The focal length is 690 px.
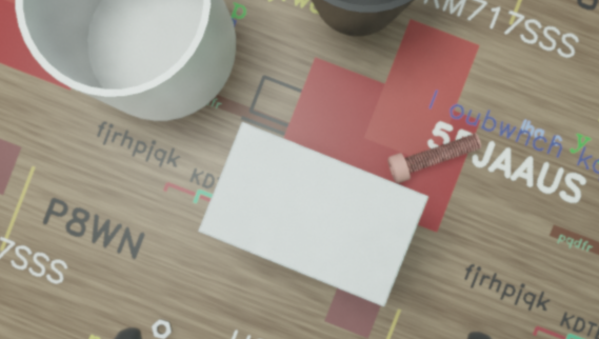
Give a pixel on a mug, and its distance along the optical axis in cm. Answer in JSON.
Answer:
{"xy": [124, 24], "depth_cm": 40.2}

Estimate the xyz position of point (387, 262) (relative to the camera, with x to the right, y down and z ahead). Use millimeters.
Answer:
(39, 41, 304)

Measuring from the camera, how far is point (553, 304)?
38.9cm

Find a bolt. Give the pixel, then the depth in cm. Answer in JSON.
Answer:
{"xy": [431, 156], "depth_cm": 38.4}

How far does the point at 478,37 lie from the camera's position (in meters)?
0.40

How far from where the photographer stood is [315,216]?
30.6 centimetres

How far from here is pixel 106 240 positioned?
0.40m

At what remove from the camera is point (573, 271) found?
1.278 feet

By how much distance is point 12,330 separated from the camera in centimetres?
39.9

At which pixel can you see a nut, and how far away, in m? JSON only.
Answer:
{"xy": [157, 331], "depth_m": 0.393}

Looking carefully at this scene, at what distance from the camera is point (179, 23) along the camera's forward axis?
1.314 ft

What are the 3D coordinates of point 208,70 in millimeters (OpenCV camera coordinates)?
(-46, -50, 353)

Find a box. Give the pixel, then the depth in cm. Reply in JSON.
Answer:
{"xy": [313, 214], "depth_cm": 30.6}

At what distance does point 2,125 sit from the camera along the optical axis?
0.41 meters
